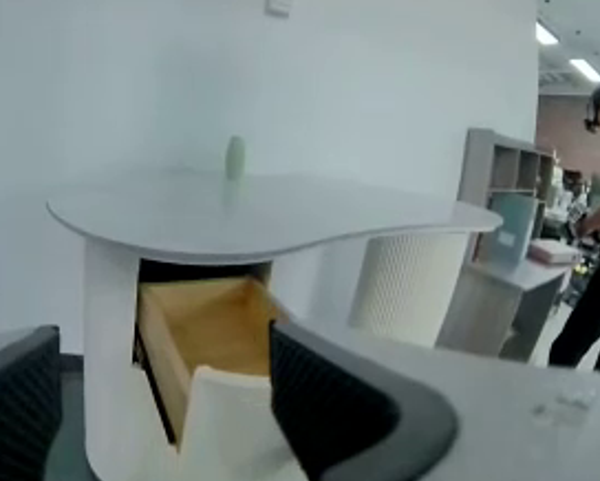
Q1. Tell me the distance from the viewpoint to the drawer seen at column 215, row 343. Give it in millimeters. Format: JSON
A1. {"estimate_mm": 583}

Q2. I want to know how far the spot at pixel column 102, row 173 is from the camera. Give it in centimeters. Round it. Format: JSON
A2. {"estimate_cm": 81}

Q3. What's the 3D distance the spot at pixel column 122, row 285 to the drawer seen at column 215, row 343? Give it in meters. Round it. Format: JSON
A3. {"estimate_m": 0.19}

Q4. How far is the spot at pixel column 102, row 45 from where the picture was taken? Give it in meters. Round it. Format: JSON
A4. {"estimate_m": 0.68}

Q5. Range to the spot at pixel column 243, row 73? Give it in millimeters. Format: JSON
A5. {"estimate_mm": 939}

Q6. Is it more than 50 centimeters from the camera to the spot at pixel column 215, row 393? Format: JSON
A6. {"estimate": false}

